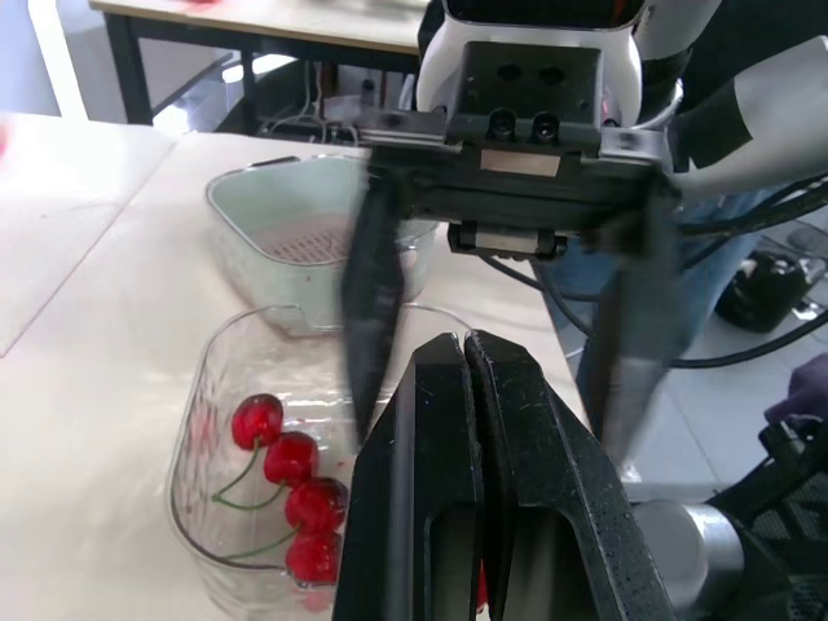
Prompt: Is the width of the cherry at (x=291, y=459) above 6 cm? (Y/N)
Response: N.

